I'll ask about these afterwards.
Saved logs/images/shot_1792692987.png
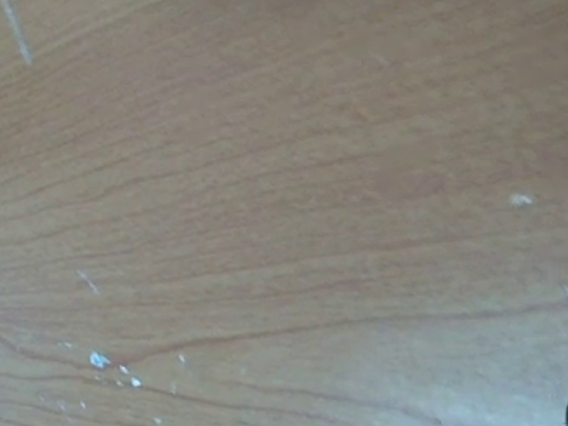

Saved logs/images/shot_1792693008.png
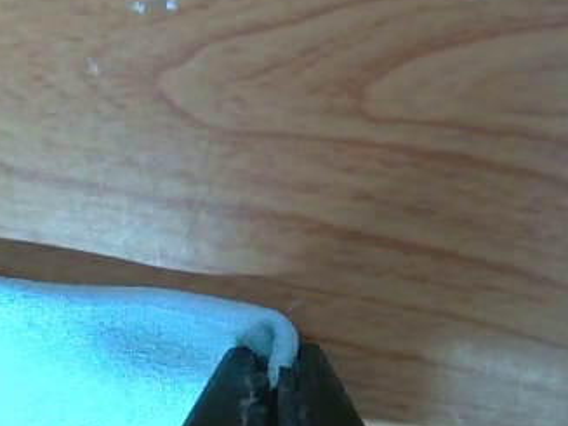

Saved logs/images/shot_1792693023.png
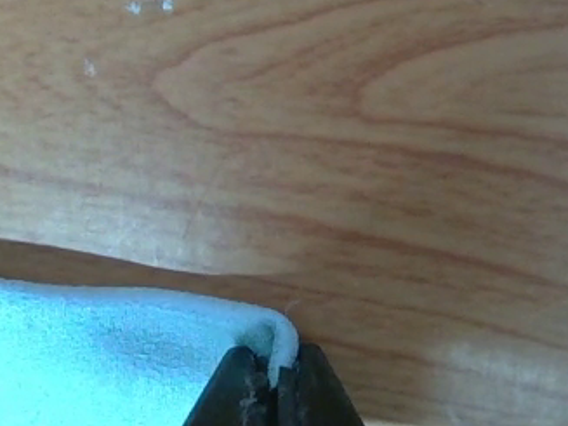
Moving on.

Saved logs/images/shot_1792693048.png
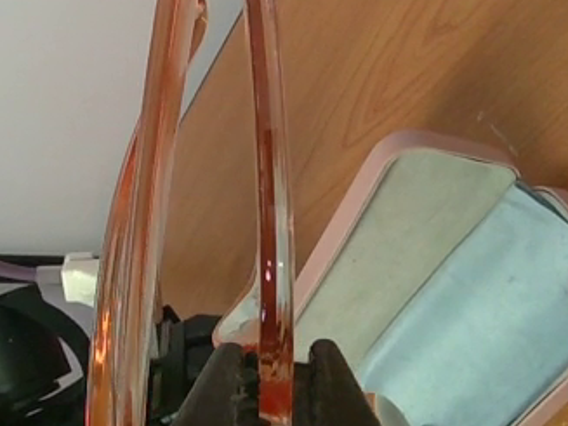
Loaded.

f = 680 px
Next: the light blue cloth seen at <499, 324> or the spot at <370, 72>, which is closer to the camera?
the light blue cloth seen at <499, 324>
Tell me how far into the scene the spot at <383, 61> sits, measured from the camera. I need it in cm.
41 cm
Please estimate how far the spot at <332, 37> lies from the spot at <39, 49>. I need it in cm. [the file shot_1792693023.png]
4 cm
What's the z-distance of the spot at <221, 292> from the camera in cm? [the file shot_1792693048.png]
59 cm
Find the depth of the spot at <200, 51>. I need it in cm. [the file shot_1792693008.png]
8 cm
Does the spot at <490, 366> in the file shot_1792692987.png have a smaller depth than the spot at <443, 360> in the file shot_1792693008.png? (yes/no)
no
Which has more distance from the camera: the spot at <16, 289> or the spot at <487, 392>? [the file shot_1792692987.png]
the spot at <16, 289>
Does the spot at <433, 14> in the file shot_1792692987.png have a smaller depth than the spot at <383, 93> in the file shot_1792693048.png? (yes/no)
yes
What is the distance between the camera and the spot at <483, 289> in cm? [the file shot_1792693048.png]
31 cm
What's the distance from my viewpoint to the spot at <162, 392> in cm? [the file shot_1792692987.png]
20 cm
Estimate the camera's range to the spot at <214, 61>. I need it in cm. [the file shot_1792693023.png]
8 cm
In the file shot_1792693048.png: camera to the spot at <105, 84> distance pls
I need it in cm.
66 cm
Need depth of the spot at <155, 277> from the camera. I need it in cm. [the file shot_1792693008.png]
10 cm
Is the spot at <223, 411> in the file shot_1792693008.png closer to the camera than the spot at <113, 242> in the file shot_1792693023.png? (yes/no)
yes
